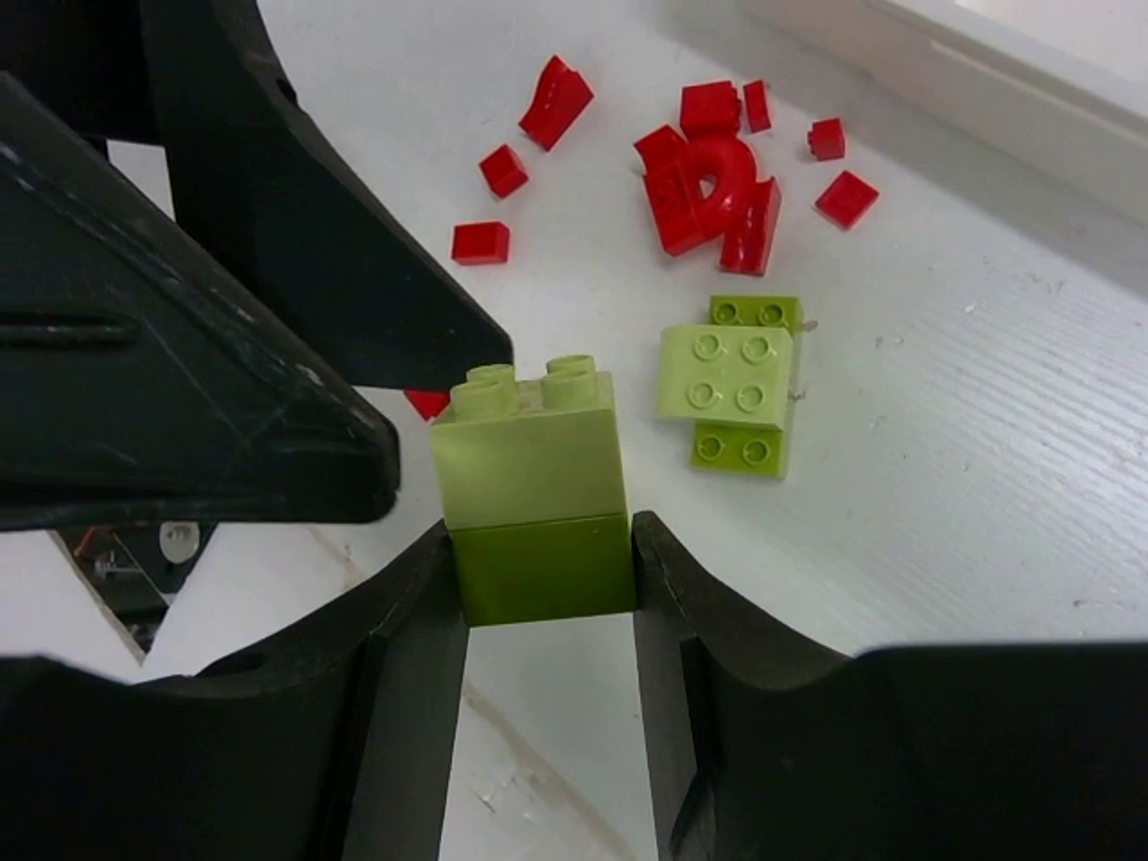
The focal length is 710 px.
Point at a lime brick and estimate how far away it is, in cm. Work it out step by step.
Pixel: (535, 487)
Edge pixels: (433, 453), (615, 434)
Size in pixels = √((615 - 433)² + (453 - 434)²) = 183 px
Actual size ≈ 3.1 cm
Depth = focal length · actual size / size in pixels = 710 · 3.1 / 183 = 12.0 cm
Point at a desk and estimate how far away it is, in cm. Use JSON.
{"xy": [1005, 467], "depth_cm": 23.0}
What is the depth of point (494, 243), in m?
0.307
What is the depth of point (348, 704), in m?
0.068
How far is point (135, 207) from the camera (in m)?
0.080
